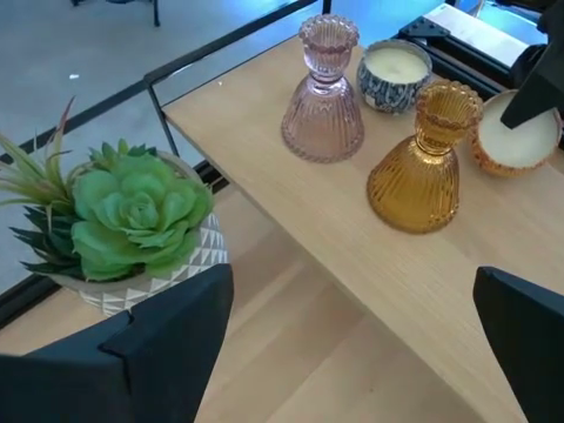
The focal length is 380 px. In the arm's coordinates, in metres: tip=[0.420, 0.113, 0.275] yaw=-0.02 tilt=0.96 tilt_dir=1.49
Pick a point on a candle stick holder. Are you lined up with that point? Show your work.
Candle stick holder: pixel (414, 180)
Where the gripper would land, going straight down: (317, 380)
Gap right in the picture ≈ 0.062 m
Gap up in the picture ≈ 0.117 m
Picture right, in the arm's axes = (cos(yaw), sin(yaw)) = (cos(-0.02), sin(-0.02)) = (1.000, -0.020)
Picture up, in the arm's axes = (-sin(yaw), cos(yaw)) = (0.020, 1.000)
Move = gap right · picture right + gap up · picture up = 0.062 · (1.000, -0.020) + 0.117 · (0.020, 1.000) = (0.064, 0.116) m
Goal = tip + move = (0.420, 0.113) + (0.064, 0.116) = (0.484, 0.229) m
Length of the move = √(0.064² + 0.116²) = 0.132 m
Lined up (within 0.02 m)? 0.132 ≥ 0.02, so no
